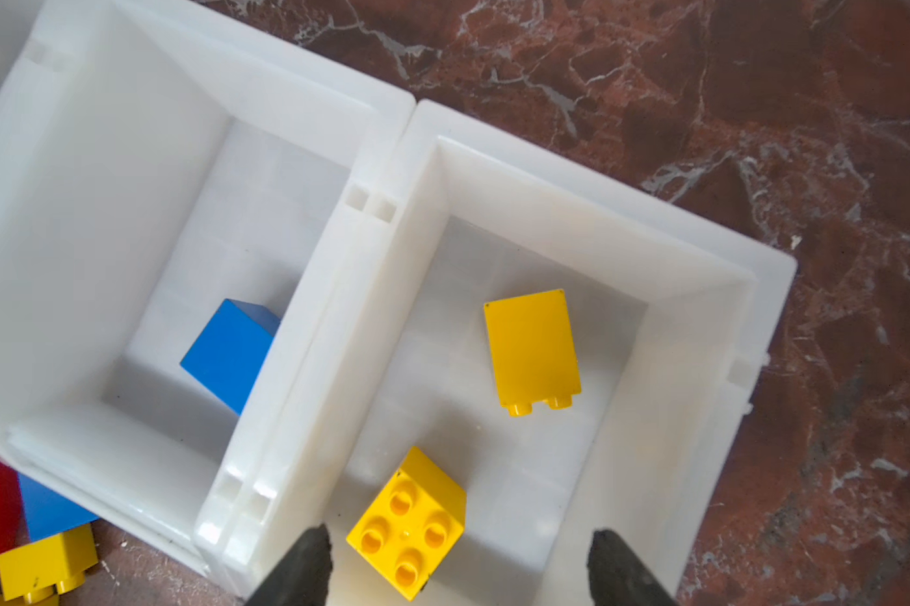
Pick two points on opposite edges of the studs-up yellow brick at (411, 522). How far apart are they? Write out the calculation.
Physical size ≈ 3.1 cm
Edges: (376, 497), (449, 550)
Size in pixels = sqrt((449 - 376)^2 + (550 - 497)^2) = 90 px
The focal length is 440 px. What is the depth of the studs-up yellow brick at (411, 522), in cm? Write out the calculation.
Depth = focal length * physical size / size in pixels = 440 * 3.1 / 90 = 15.2 cm
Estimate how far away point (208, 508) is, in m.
0.130
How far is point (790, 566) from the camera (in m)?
0.190
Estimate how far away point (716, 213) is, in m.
0.207
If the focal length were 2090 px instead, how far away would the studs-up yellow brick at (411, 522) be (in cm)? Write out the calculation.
Depth = focal length * physical size / size in pixels = 2090 * 3.1 / 90 = 72.0 cm
